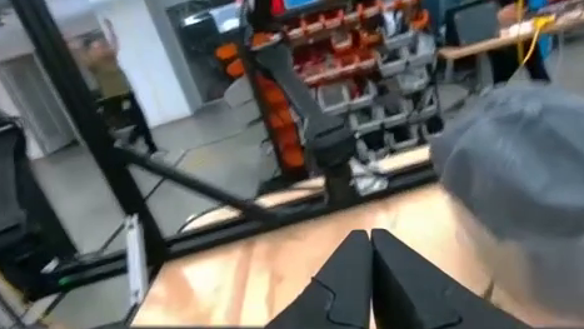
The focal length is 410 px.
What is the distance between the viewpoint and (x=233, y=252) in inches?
29.01

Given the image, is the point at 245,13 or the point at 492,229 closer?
the point at 492,229

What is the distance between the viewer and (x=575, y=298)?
36.2 centimetres

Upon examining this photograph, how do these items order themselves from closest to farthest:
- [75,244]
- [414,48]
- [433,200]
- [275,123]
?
[433,200] → [414,48] → [275,123] → [75,244]

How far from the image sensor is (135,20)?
202.81 inches

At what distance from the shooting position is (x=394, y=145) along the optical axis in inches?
95.88

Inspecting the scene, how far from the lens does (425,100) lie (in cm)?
235.4

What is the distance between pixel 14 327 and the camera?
2.476 meters

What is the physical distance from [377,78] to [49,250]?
6.399ft

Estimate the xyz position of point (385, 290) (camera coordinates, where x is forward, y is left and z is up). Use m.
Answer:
(0.079, -0.019, -0.025)

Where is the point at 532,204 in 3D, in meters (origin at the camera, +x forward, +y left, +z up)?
(0.361, -0.228, -0.038)

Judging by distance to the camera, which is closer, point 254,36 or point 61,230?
point 254,36

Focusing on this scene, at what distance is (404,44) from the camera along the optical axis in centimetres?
224.1

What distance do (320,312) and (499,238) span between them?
0.391 meters

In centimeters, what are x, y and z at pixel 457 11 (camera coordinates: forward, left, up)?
(217.6, -91.7, 84.5)

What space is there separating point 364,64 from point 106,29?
406.4cm

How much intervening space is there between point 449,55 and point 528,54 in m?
0.435

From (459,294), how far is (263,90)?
9.066 ft

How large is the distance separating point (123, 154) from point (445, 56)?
2.024 metres

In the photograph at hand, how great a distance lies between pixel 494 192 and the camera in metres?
0.379

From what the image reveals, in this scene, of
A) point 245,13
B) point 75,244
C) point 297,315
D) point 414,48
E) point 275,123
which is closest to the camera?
point 297,315

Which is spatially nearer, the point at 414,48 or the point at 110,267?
the point at 110,267

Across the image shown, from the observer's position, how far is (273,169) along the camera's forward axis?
3.228 metres
